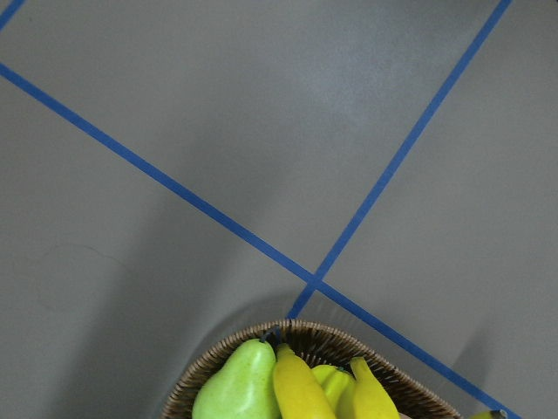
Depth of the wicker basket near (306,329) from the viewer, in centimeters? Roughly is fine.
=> It's 36 centimeters away.
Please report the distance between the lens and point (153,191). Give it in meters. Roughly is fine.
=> 0.39 meters or so.
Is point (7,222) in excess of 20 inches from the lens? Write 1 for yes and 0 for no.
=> 0
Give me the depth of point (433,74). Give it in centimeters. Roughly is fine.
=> 42 centimeters or so.
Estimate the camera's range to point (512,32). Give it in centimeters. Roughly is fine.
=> Somewhere near 43 centimeters.
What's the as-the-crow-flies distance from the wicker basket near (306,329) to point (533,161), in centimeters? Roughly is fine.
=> Best guess: 30 centimeters.
